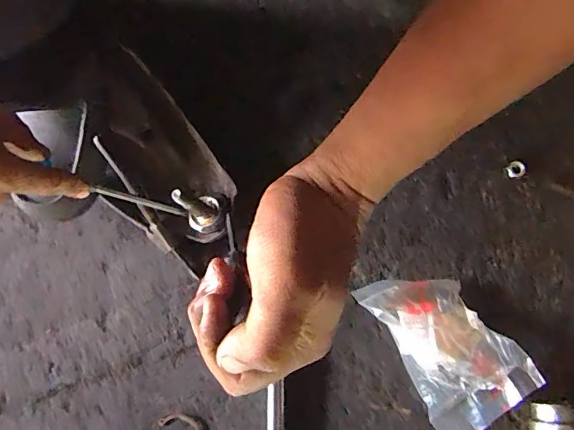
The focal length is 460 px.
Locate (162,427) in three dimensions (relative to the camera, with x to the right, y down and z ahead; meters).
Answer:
(-0.123, 0.210, 0.459)

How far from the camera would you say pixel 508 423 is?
17.78 inches

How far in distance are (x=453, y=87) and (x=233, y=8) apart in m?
0.433

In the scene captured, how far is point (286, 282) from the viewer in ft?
0.697

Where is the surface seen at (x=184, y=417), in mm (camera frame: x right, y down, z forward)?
(-101, 199, 458)

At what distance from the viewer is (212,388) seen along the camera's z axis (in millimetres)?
464

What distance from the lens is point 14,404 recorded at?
467 mm

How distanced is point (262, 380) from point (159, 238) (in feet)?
0.883

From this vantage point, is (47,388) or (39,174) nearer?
(39,174)

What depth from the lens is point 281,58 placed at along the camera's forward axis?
1.819 ft

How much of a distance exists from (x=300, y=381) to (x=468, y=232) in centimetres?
23.5

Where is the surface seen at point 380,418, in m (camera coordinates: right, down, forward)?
(0.091, 0.199, 0.454)

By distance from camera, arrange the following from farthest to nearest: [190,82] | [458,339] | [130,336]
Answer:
[190,82]
[130,336]
[458,339]

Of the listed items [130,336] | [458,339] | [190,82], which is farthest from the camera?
[190,82]

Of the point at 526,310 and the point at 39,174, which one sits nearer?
the point at 39,174

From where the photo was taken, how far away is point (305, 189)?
0.240m

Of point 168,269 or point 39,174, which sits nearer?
point 39,174

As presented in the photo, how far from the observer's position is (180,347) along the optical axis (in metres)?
0.473

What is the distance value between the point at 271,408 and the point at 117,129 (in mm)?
328

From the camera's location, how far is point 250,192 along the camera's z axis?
54.7 cm

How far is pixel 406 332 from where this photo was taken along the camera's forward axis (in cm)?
46.0

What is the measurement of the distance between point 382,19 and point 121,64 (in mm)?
307

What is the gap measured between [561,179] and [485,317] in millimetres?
181
